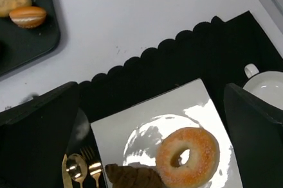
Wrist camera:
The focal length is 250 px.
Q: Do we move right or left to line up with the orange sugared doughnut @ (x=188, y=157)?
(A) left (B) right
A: B
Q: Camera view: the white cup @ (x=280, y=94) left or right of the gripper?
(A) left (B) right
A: B
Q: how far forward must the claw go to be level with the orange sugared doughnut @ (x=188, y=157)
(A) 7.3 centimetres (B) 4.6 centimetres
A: B
